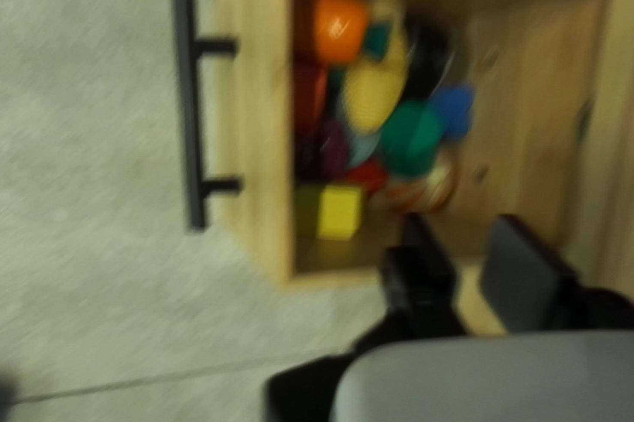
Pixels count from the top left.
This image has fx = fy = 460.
Q1. closer to camera: the orange ball or the yellow cube?
A1. The orange ball, by the look of it.

Q2. width of the green round block? Answer in cm.
A2. My estimate is 3.9 centimeters.

Q3. How far from the camera would you say the black bar handle is? Answer in cm.
A3. Roughly 24.2 centimeters.

Q4. Find the distance between the green round block and the camera. Answer in cm.
A4. 29.2 centimeters or so.

